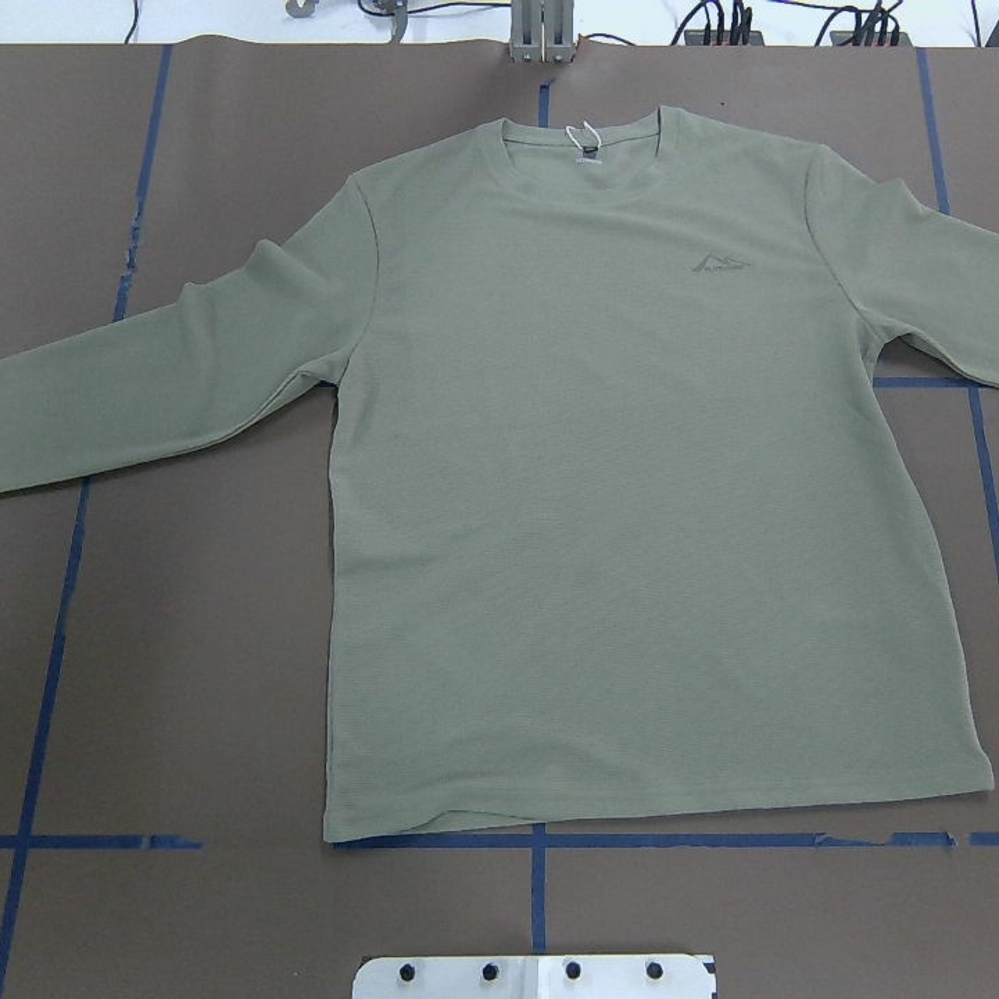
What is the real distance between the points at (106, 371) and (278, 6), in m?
0.58
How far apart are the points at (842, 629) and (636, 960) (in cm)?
31.1
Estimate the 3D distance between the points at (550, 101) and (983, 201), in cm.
45.4
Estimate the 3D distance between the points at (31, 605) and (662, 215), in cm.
67.9
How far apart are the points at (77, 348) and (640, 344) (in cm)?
52.4
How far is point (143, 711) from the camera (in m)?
0.79
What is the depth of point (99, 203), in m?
0.97
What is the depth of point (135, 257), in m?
0.94
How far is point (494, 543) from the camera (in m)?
0.84
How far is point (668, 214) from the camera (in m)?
0.97
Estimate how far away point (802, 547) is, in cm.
84.8
